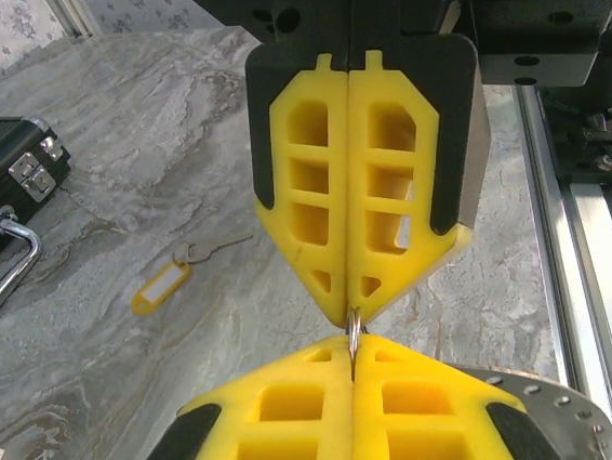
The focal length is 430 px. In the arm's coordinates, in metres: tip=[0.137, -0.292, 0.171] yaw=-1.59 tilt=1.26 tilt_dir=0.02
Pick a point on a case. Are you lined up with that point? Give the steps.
Case: at (17, 173)
Going straight down, the gripper lands: below the picture
Gap right in the picture: about -0.302 m
Gap up in the picture: about 0.232 m
Picture right, in the arm's axes = (cos(yaw), sin(yaw)) = (cos(-1.59), sin(-1.59)) = (-0.019, -1.000)
Picture up, in the arm's axes = (-sin(yaw), cos(yaw)) = (1.000, -0.019)
Move = gap right * picture right + gap up * picture up = -0.302 * (-0.019, -1.000) + 0.232 * (1.000, -0.019) = (0.238, 0.298) m
Goal = tip + move = (0.137, -0.292) + (0.238, 0.298) = (0.375, 0.006) m
Distance to move = sqrt(0.238^2 + 0.298^2) = 0.381 m
Lined up (within 0.02 m)? 0.381 >= 0.02, so no
